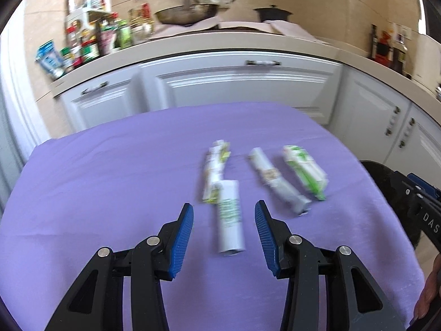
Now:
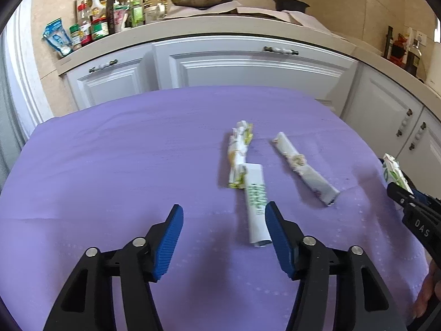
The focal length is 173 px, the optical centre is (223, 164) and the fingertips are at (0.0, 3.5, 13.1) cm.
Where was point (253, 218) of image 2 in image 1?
[225, 230]
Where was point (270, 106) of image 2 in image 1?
[249, 122]
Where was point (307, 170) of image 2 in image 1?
[279, 183]
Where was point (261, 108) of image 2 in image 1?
[239, 125]
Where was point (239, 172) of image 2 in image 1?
[212, 189]
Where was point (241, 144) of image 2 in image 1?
[217, 162]
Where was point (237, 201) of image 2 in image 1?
[212, 215]
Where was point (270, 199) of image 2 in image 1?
[243, 212]
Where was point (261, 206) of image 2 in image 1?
[232, 219]
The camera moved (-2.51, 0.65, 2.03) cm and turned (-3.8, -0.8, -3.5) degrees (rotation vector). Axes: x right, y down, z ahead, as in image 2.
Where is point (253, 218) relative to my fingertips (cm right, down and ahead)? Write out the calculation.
Same point in image 1: (225, 230)
Lens distortion: too large to triangulate
Depth by eye ≈ 13.4 cm
Right of the camera ≈ 2.5 cm
Down from the camera ≈ 4.4 cm
Offset = (right, down, depth) - fingertips = (2.5, 4.4, 13.4) - (0.0, 3.5, 13.1) = (2.5, 0.9, 0.3) cm
Between the fingers? maybe
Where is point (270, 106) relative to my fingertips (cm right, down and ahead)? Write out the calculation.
Same point in image 1: (249, 122)
Lens distortion: too large to triangulate
Depth by eye ≈ 28.9 cm
Right of the camera ≈ 8.5 cm
Down from the camera ≈ -10.2 cm
Offset = (right, down, depth) - fingertips = (8.5, -10.2, 28.9) - (0.0, 3.5, 13.1) = (8.5, -13.7, 15.8) cm
Between the fingers? no
